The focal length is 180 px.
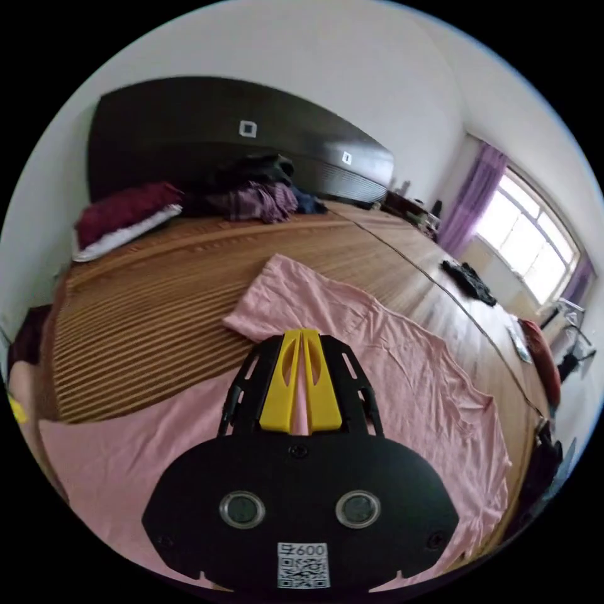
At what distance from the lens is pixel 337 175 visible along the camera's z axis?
115.7cm

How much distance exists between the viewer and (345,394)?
70 millimetres

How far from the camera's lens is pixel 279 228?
0.573 m

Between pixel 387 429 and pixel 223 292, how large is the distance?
38.4 cm

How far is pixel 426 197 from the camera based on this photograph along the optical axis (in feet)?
7.772

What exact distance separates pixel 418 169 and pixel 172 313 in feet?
10.256

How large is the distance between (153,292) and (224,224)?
1.131ft

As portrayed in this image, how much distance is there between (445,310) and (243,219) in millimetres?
793

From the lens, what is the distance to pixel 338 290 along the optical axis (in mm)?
419

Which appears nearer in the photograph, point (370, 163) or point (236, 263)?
point (236, 263)

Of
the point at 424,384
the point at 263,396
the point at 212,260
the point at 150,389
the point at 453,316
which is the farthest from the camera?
the point at 453,316

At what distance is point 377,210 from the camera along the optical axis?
1.476 metres

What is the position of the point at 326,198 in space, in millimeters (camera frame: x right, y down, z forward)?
(205, -883, 1239)

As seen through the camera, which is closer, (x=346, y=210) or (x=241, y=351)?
(x=241, y=351)

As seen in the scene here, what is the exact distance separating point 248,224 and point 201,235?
0.166 meters

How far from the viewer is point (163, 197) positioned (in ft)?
1.229

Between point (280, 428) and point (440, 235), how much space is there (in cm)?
437.0

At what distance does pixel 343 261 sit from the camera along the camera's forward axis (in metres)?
0.526

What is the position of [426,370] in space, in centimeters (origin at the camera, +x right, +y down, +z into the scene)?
(28.1, 13.5, 32.1)

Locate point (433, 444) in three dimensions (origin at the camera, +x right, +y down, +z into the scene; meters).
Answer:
(0.244, 0.247, 0.212)

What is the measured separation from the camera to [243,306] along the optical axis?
314mm

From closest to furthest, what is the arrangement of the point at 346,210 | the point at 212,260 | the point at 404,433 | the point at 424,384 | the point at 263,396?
the point at 263,396, the point at 404,433, the point at 424,384, the point at 212,260, the point at 346,210

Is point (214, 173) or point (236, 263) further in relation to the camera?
point (214, 173)
